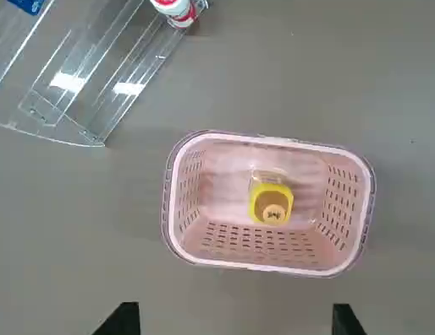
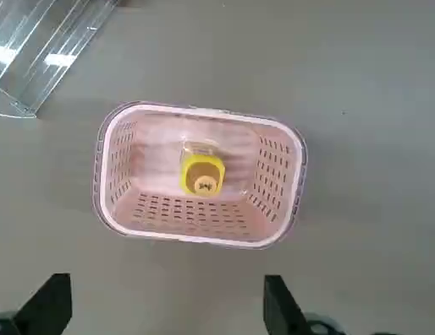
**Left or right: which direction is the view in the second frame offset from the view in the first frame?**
Right.

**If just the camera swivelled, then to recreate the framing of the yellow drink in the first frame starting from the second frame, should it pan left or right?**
Left.

